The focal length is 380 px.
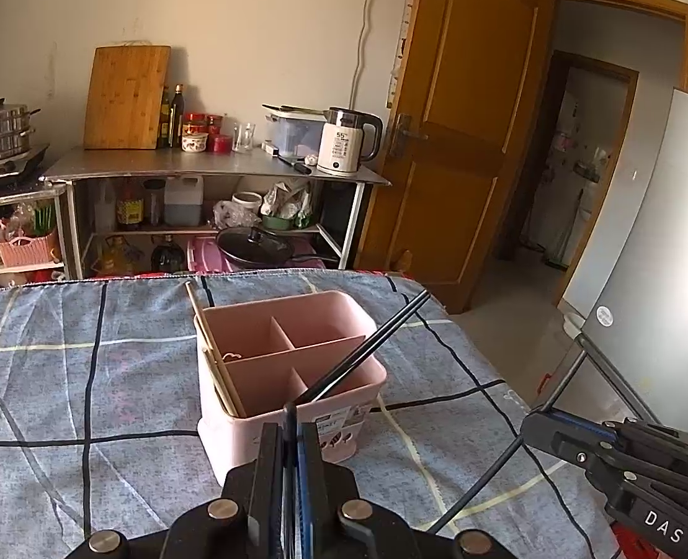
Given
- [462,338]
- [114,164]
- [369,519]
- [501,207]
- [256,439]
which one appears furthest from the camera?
[501,207]

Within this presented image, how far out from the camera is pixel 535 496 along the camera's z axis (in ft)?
1.154

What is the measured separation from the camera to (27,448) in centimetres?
24.9

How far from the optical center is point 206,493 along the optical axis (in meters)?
0.282

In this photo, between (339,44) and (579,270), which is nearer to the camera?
(339,44)

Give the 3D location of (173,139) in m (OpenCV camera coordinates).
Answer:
(-0.659, -0.589, 1.359)

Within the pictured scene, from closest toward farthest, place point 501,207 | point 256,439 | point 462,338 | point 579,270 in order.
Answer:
point 256,439, point 462,338, point 501,207, point 579,270

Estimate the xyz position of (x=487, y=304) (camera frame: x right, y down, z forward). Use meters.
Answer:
(0.950, 0.142, 2.387)

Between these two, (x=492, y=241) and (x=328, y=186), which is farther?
(x=492, y=241)

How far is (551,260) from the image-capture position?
361.3cm

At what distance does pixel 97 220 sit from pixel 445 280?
1.674 meters

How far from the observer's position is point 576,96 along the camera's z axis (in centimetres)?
279.1

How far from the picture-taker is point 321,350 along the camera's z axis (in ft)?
1.057

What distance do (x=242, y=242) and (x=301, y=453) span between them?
137.0 centimetres

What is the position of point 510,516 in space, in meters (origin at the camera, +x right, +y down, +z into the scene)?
(0.191, 0.243, 0.326)

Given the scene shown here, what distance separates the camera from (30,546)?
172mm

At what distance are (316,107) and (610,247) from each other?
2.221m

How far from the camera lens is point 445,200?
5.561 feet

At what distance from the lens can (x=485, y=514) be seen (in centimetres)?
32.3

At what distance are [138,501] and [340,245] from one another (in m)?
1.343

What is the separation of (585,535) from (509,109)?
173.4 cm

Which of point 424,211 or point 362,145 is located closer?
point 362,145

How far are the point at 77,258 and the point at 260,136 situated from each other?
35.59 inches
